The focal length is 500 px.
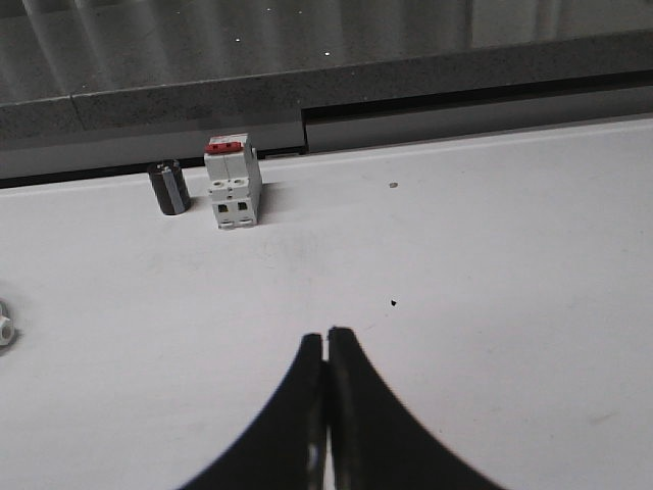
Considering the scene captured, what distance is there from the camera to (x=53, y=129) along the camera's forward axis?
0.530 meters

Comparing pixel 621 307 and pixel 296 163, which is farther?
pixel 296 163

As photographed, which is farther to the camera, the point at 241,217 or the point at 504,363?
the point at 241,217

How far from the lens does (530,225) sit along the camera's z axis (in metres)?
0.411

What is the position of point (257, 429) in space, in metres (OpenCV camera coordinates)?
(-0.010, 0.029, 0.075)

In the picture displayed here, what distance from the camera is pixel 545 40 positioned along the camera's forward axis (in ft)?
1.585

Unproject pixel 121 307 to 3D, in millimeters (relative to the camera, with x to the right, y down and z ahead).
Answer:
(-152, 56, 382)

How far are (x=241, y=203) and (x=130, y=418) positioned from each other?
0.200 m

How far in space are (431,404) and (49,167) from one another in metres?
0.504

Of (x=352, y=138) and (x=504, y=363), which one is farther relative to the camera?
(x=352, y=138)

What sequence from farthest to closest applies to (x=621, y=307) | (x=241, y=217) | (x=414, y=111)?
1. (x=414, y=111)
2. (x=241, y=217)
3. (x=621, y=307)

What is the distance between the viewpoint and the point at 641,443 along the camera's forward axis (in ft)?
0.824

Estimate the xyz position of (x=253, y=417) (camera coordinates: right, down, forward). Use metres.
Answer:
(-0.040, 0.105, 0.290)

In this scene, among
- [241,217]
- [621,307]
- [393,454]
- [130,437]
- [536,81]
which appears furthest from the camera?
[536,81]

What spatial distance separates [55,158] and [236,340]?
367 millimetres

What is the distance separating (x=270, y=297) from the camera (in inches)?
14.66

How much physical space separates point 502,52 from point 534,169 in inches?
4.60

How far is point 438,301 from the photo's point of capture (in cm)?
35.0

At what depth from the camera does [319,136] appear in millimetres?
566

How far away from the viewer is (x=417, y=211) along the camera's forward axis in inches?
17.55

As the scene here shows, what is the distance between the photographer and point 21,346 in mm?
359

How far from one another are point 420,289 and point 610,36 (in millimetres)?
322

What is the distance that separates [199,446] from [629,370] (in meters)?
0.245
